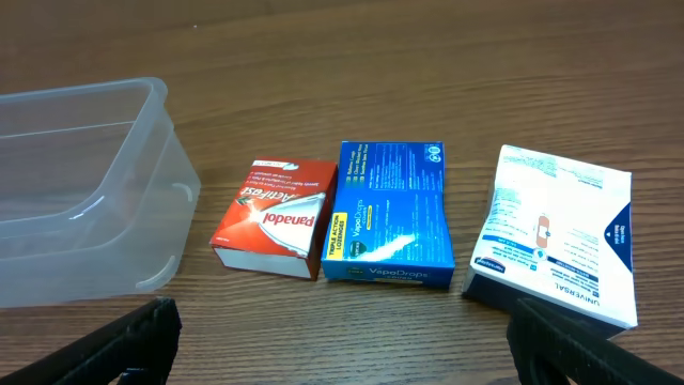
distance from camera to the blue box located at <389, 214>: 23cm
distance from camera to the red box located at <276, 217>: 24cm
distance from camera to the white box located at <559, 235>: 20cm
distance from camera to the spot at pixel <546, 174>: 23cm
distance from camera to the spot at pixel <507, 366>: 19cm
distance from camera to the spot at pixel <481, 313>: 21cm
